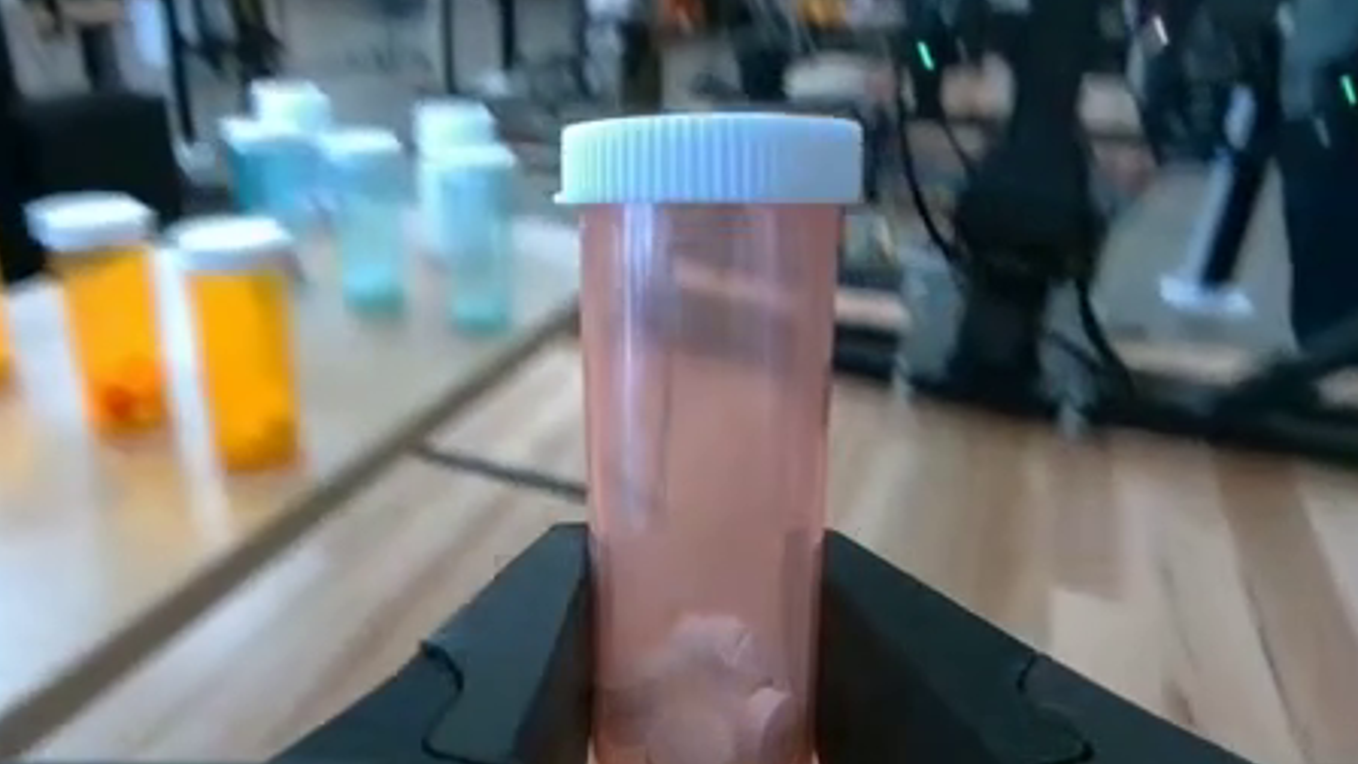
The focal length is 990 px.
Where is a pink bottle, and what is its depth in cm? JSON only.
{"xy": [707, 189], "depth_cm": 8.0}
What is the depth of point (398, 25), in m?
5.353
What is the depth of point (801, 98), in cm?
178.0
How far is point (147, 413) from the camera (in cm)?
27.8
